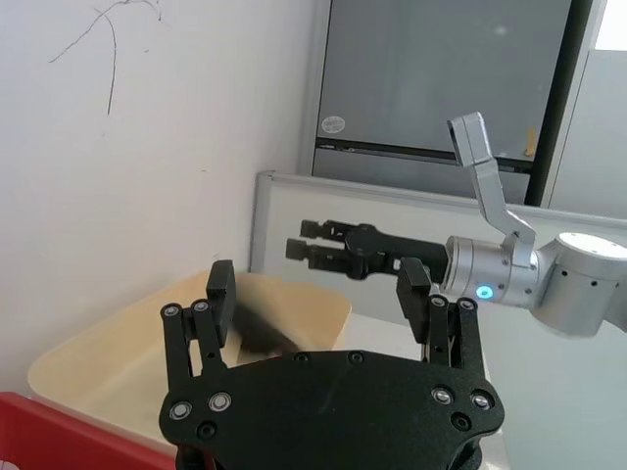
* **the tub at (118, 361) observed depth:** 49.4 cm
* **estimated depth of the point at (134, 333):** 52.7 cm
* **closer: the point at (302, 120) or the point at (183, 320):** The point at (183, 320)
* **the point at (531, 178)-the point at (569, 419) closer to camera:** The point at (569, 419)
* **camera depth of the point at (395, 17):** 110.8 cm
* **estimated 3D distance, the tub at (118, 361) to the point at (531, 178):** 110.4 cm
